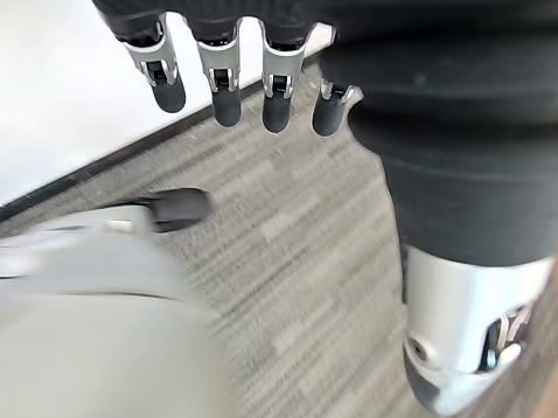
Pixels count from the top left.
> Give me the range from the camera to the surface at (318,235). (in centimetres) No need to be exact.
78
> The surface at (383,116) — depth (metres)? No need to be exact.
0.06
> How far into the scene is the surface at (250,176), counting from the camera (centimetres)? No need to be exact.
72
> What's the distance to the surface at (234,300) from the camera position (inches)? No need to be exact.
26
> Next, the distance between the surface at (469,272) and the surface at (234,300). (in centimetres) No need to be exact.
63
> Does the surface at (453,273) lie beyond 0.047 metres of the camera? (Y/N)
Y.
